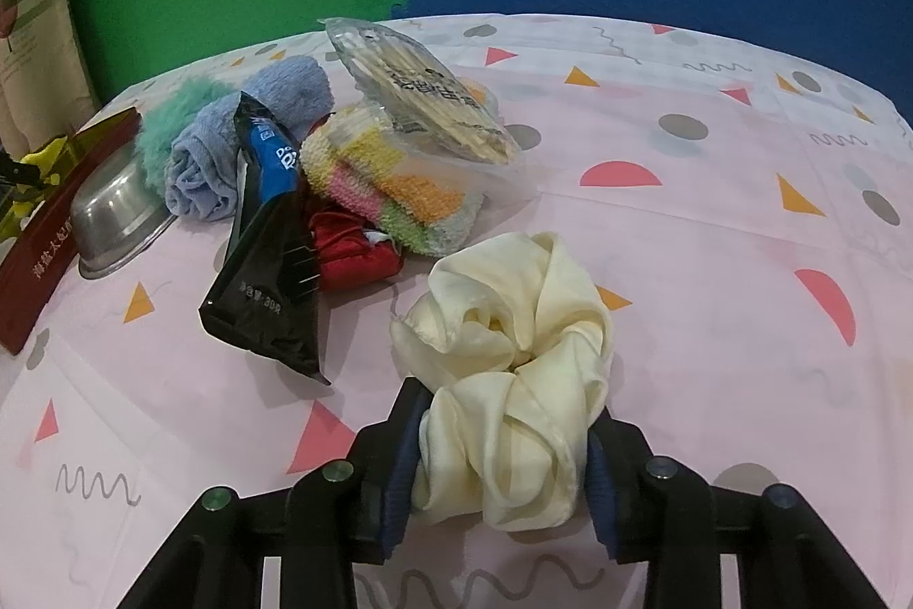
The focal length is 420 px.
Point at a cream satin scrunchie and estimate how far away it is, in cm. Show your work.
Position in the image: (515, 359)
Edge pixels: (431, 392), (609, 371)
Apparent size = sqrt((609 - 431)^2 + (392 - 371)^2) = 179 px
Real size: about 4.3 cm
Distance = focal length * real size / apparent size = 420 * 4.3 / 179 = 10.1 cm
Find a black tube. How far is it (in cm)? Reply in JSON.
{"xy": [269, 243], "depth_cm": 11.2}
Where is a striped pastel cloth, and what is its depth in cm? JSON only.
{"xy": [392, 188], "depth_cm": 13.2}
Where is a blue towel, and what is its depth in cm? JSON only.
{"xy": [215, 161], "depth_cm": 16.6}
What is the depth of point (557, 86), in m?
0.256
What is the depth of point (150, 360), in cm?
13.6
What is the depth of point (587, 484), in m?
0.087
